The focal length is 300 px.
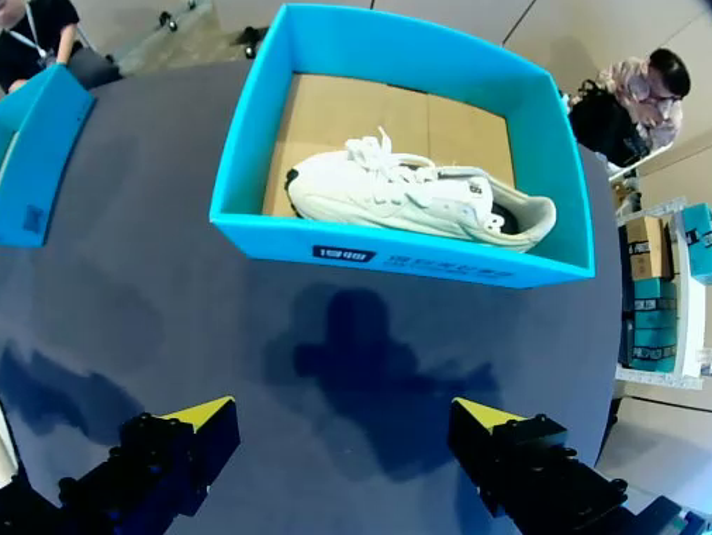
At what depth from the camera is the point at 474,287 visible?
368 mm

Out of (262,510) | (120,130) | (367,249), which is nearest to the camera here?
(367,249)

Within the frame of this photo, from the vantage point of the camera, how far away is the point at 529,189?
0.367 m

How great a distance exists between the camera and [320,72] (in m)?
0.378

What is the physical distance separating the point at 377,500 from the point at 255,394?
0.221 meters

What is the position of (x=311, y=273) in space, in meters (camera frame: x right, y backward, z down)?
(-0.051, -0.343, 0.007)

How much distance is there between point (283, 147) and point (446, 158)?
8.82 inches

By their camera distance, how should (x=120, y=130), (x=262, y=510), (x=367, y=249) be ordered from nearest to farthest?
(x=367, y=249) < (x=262, y=510) < (x=120, y=130)

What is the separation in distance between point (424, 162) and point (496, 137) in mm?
231

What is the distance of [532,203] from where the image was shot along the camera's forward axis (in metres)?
0.283

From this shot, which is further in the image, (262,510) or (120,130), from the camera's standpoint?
(120,130)

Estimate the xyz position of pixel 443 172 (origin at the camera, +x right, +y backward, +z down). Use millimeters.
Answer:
(88, -279, -97)

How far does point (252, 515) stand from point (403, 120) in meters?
0.597

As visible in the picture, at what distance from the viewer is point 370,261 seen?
0.978ft

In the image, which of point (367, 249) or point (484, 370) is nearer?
point (367, 249)

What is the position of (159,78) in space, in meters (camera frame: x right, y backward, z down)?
(-0.339, -0.360, -0.350)

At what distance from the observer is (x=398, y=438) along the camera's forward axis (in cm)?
32.5

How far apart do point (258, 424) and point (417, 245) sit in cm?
27.3

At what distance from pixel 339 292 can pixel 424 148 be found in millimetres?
232

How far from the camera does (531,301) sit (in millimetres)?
379

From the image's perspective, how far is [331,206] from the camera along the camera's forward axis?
0.290 metres

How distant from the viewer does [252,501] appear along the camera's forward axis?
0.928ft
